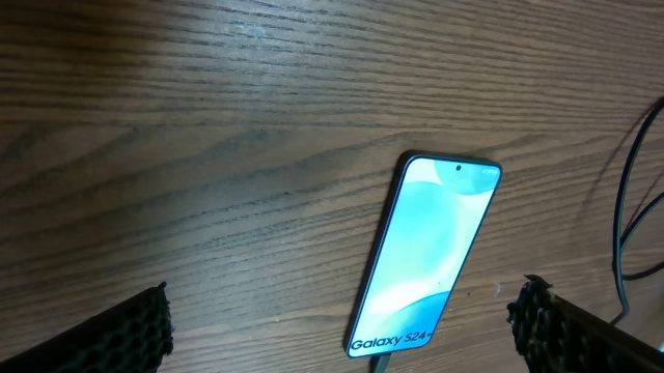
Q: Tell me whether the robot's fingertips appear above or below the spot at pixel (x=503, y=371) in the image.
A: above
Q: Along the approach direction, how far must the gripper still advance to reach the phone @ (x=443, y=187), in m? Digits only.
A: 0.112
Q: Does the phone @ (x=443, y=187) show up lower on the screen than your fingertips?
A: no
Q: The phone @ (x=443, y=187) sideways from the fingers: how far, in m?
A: 0.067 to the right
